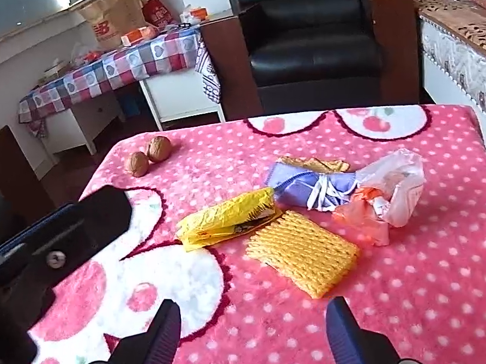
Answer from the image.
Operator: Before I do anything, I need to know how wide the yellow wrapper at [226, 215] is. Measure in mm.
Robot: Around 34 mm, I'd say.
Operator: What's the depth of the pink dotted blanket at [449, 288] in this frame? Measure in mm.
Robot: 209 mm or so.
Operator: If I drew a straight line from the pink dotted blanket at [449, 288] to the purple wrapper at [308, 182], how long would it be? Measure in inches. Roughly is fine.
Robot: The distance is about 6 in.
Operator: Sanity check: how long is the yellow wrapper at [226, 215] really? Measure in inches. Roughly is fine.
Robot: Estimated 4 in.
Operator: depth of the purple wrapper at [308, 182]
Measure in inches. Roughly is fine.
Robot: I'd say 12 in.
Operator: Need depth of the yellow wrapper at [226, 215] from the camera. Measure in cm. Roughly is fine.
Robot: Maybe 29 cm.
